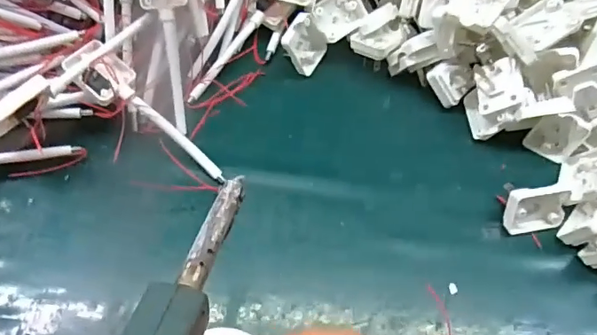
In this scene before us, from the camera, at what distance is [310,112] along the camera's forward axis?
1.480 feet

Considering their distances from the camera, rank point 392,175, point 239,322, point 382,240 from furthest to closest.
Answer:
point 392,175 > point 382,240 > point 239,322

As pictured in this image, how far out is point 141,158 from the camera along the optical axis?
1.344 feet

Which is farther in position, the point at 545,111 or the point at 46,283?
the point at 545,111

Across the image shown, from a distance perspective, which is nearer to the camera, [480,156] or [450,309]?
[450,309]

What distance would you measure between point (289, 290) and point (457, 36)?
0.858 ft

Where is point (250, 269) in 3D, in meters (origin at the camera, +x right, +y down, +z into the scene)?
(-0.035, 0.076, 0.374)

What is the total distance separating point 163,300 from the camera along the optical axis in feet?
0.688

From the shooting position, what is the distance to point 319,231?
0.396m

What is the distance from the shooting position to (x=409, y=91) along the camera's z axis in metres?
0.475

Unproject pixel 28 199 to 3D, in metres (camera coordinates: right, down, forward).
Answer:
(-0.211, 0.025, 0.392)

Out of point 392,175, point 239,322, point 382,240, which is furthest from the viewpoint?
point 392,175

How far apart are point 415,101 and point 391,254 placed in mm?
158

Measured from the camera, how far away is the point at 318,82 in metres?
0.465

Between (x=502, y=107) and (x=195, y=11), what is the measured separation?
0.275 metres

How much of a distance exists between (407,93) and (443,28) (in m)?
0.069

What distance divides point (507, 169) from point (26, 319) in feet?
1.289

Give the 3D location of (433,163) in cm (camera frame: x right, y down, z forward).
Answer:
(11.8, -0.4, 44.3)

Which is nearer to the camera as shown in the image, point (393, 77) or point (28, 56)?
point (28, 56)

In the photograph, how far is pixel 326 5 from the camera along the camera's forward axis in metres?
0.460

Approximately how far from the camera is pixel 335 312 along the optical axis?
362 millimetres

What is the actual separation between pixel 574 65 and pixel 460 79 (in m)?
0.090

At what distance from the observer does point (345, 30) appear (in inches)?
18.44
